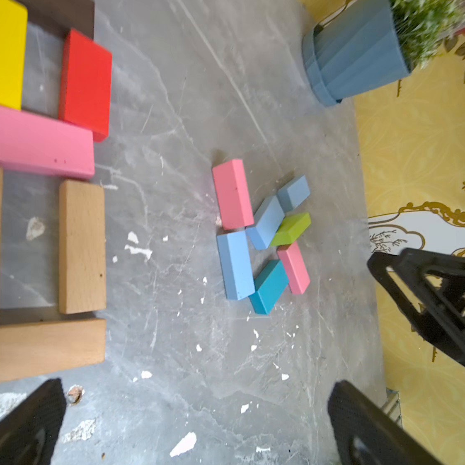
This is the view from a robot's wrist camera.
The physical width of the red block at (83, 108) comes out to 1.2 inches.
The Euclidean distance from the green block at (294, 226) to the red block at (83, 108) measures 9.5 inches.
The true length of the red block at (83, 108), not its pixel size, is 2.3 inches.
